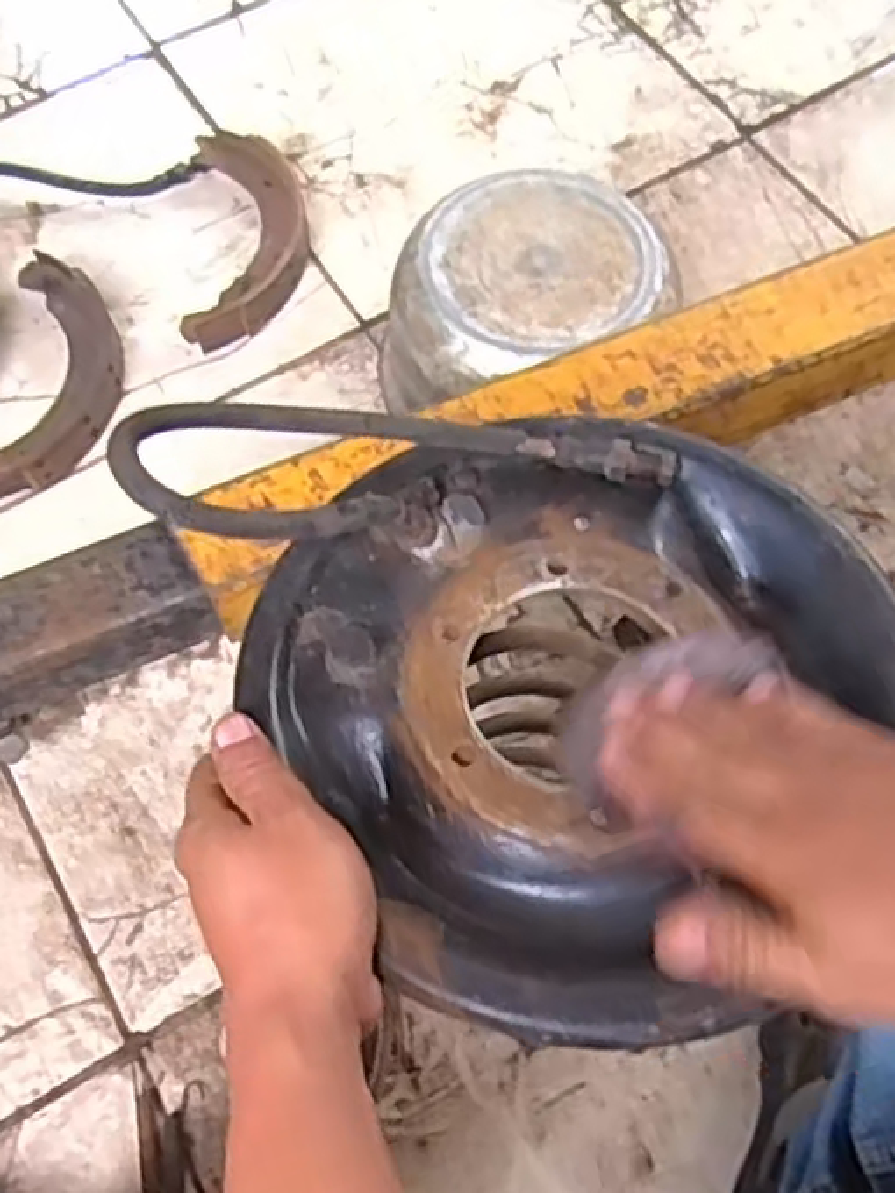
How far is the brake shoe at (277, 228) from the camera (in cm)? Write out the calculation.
Edge pixels: (231, 132), (211, 352)
True size across the view ~ 19.0 cm
Size in pixels = sqrt((231 - 211)**2 + (352 - 132)**2) = 221 px
Focal length ~ 1090 px
Distance = focal length * true size / size in pixels = 1090 * 19.0 / 221 = 93.7 cm
